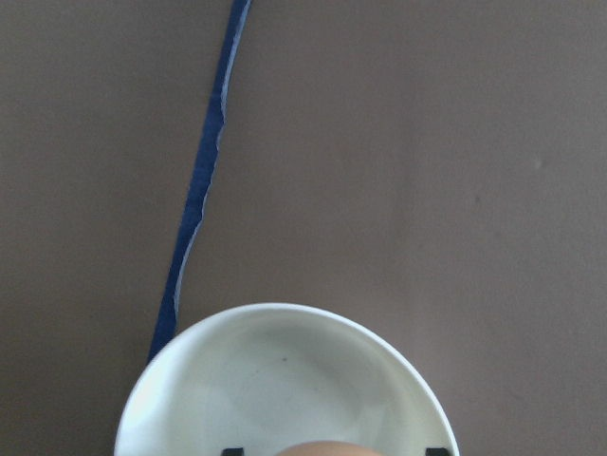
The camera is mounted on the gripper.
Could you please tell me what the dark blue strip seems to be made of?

It looks like tape or a strip of fabric, though the exact material is hard to confirm.

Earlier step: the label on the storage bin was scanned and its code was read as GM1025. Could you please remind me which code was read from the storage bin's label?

The code read from the storage bin's label was GM1025.

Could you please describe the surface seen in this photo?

A plain, brownish-grey flat surface

Less than 7.7 centimetres between the lens and the bowl seen at (285,380)?

no

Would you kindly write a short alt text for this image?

A white, round container sits at the bottom edge of a brownish-grey surface, next to a narrow dark blue strip.

